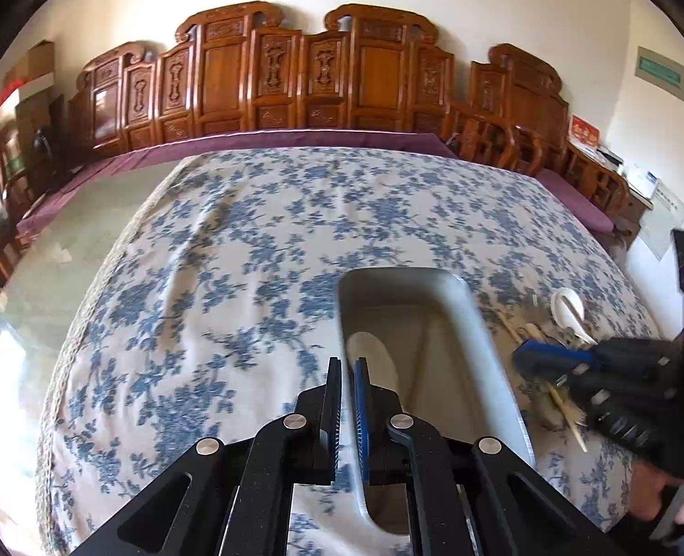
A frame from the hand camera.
Question: what is distance between the blue-floral tabletop at pixel [211, 268] and the spot at [541, 414]
Answer: 40.0 centimetres.

Question: what is distance between the spot at [527, 347] and the spot at [575, 397]
Answer: 5.6 centimetres.

Question: what is distance between the spot at [565, 289] and the spot at [128, 216]
Answer: 71.1 centimetres.

Question: what is distance between the spot at [222, 462] and the spot at [169, 435]
Answer: 17.8 centimetres.

Question: Range to the spot at [565, 289]?
Answer: 29.5 centimetres.

Question: How much distance separates the camera from the spot at [527, 347]?
Answer: 14.8 centimetres.

Question: am i right that the blue-floral tabletop at pixel [211, 268] is further from camera than the spot at [575, 397]
Answer: Yes.

